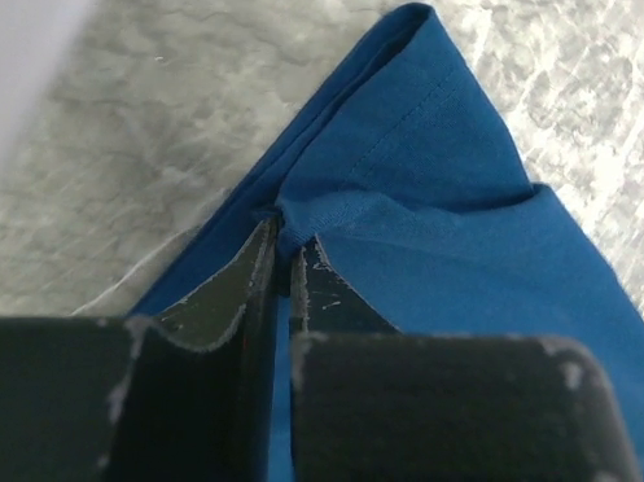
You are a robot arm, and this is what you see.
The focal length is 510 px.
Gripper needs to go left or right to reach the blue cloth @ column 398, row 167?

The answer is right.

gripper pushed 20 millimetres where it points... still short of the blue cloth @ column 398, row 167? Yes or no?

Yes

